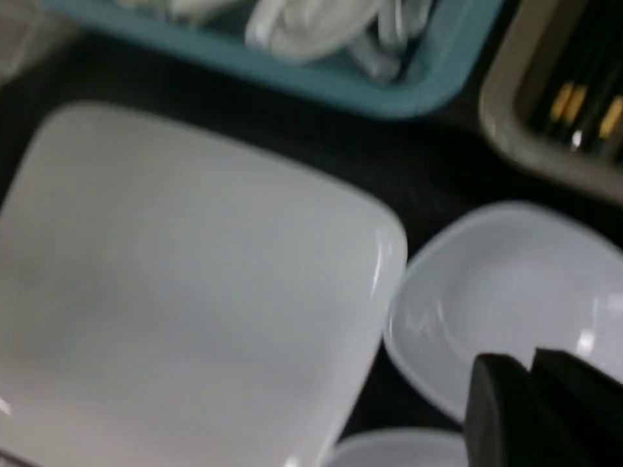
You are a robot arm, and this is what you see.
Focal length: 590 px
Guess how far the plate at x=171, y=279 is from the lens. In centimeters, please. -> 34.8
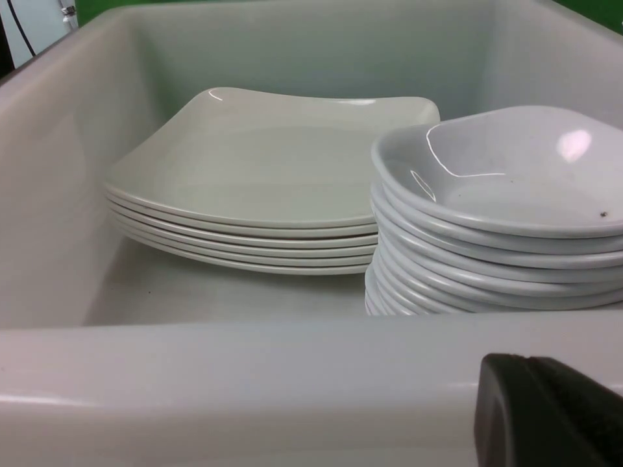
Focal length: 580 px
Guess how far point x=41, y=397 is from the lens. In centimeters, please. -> 13.0
